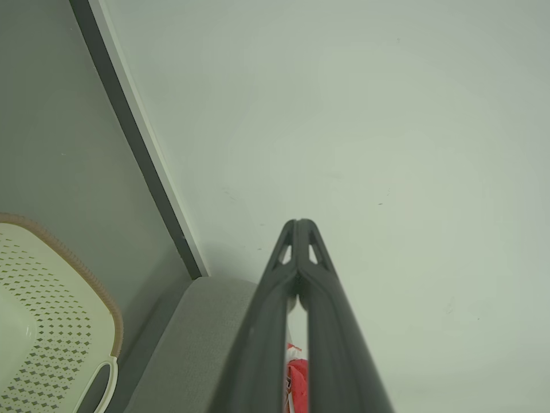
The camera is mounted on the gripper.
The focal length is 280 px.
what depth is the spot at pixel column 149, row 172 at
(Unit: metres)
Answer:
0.688 metres.
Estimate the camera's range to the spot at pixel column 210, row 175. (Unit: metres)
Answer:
0.677 metres.
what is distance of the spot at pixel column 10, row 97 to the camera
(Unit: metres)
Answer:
0.449 metres.
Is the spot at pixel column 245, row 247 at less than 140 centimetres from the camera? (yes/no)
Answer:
Yes.
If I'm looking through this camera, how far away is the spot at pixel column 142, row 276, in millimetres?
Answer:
724 millimetres.
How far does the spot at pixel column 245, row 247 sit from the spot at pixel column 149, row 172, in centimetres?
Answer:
30.8 centimetres.
